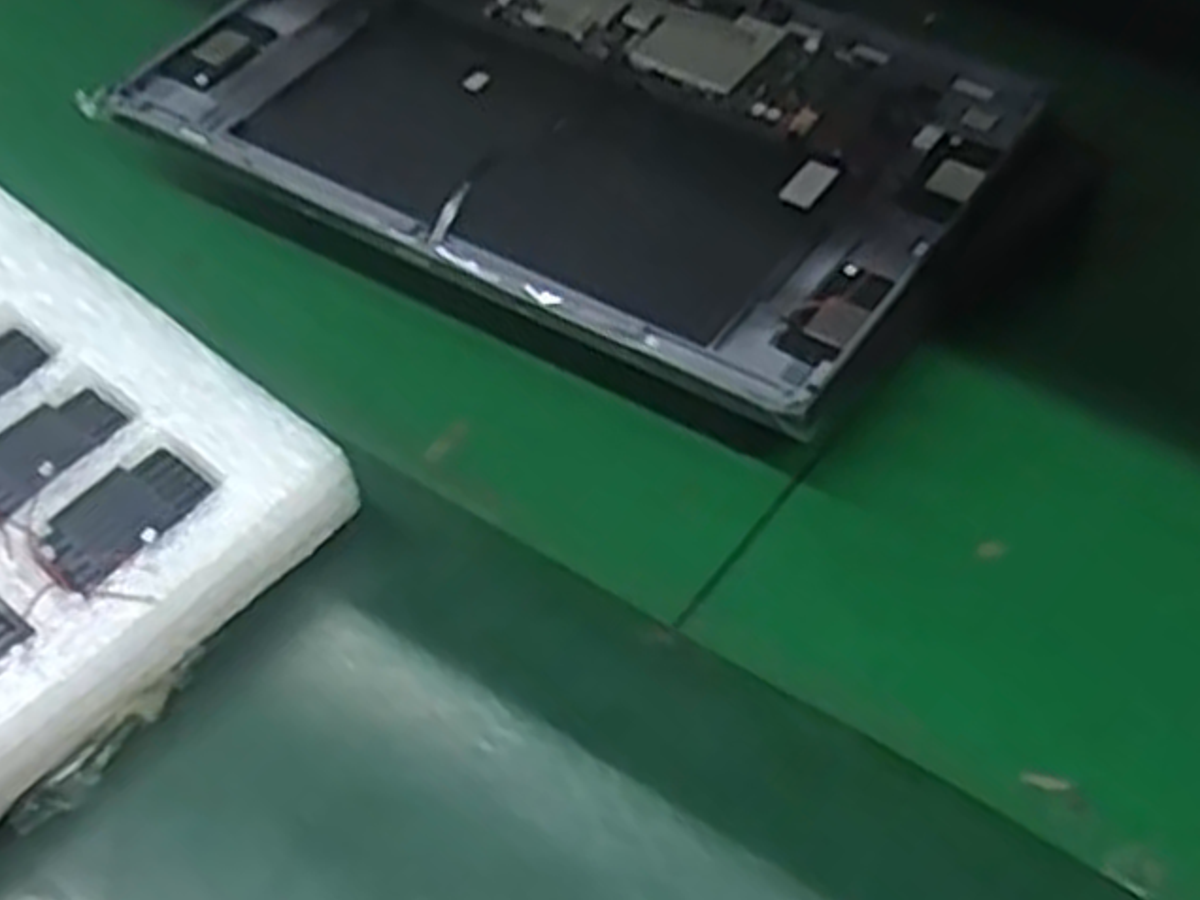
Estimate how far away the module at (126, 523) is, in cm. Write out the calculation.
Edges: (50, 573), (188, 464)
Actual size ≈ 4.2 cm
Size in the image = √((188 − 50)² + (573 − 464)²) = 176 px
Focal length ≈ 1390 px
Depth = focal length × actual size / size in the image = 1390 × 4.2 / 176 = 33.2 cm
